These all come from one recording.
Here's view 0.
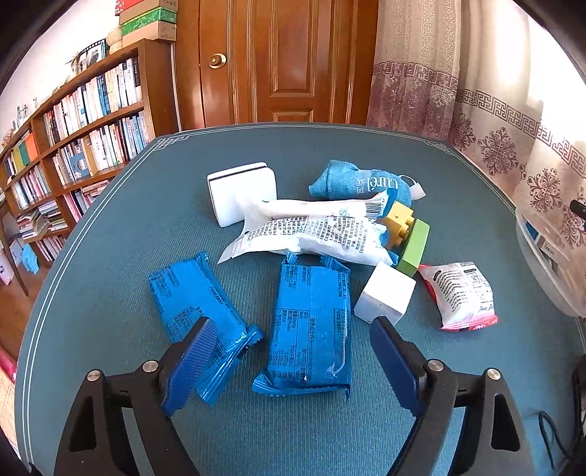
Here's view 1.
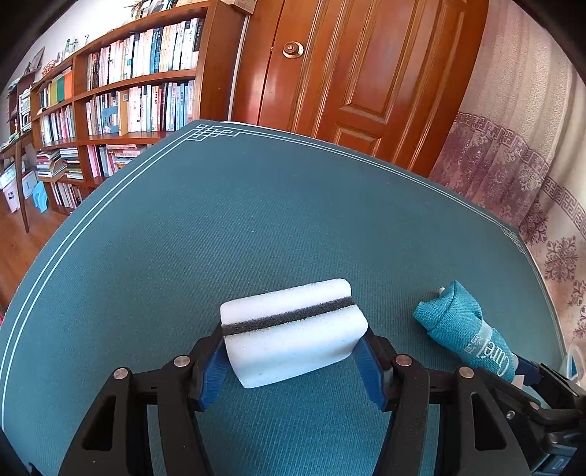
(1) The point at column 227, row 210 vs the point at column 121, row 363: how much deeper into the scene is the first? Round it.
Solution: 4 inches
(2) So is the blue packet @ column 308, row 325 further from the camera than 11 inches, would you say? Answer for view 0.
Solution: No
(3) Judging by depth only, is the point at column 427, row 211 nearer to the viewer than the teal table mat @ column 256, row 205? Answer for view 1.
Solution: No
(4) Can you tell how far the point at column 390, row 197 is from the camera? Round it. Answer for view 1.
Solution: 10 inches
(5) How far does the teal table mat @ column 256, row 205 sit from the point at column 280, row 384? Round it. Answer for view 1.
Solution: 6 inches
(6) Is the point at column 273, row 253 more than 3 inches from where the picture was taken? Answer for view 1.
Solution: Yes
